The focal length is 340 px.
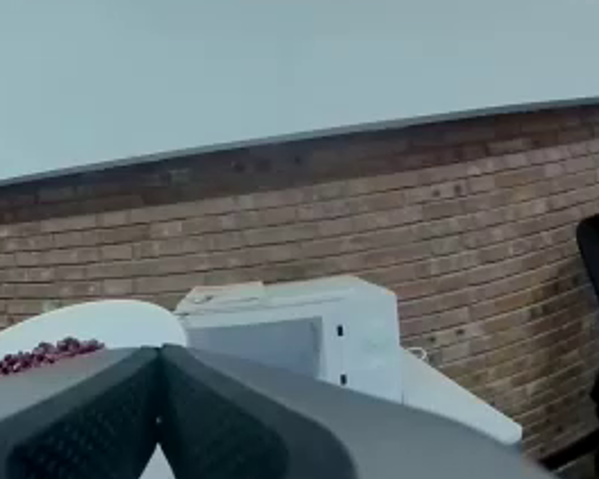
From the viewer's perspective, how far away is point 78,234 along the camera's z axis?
99.6cm

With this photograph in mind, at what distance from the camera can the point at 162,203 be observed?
40.94 inches

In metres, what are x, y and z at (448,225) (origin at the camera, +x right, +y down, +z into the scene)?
(0.494, -0.036, 1.193)

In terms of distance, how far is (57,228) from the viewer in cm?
98.2

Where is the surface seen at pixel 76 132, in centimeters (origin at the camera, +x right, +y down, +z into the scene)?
(-66.0, -31.8, 84.9)

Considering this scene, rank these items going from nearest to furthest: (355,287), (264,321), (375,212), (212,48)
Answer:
(264,321), (355,287), (212,48), (375,212)

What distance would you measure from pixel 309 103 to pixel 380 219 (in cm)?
42.9

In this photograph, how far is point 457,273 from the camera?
3.941ft

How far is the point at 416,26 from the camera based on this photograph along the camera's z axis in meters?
1.015

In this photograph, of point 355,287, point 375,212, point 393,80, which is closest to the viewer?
point 355,287

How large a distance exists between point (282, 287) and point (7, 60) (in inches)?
46.03

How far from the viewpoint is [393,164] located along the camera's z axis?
45.62 inches

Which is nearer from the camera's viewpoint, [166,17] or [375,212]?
[166,17]

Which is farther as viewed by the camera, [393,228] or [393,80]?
[393,228]

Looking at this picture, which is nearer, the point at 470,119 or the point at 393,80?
the point at 393,80

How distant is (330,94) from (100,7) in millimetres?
794

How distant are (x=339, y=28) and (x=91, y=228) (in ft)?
3.388

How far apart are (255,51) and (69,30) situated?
24.86 inches

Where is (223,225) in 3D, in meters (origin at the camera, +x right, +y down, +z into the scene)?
(-0.234, -0.040, 1.075)

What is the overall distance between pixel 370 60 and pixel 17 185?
1293 millimetres

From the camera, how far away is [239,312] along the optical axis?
2.266 ft

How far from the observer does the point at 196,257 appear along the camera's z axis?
1064mm

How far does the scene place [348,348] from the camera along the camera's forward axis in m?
0.693
